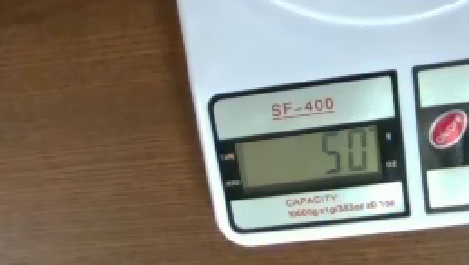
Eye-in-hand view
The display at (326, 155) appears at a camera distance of 8.6 inches.
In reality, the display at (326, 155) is 0.7 inches wide.
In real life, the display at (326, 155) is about 2.1 inches long.
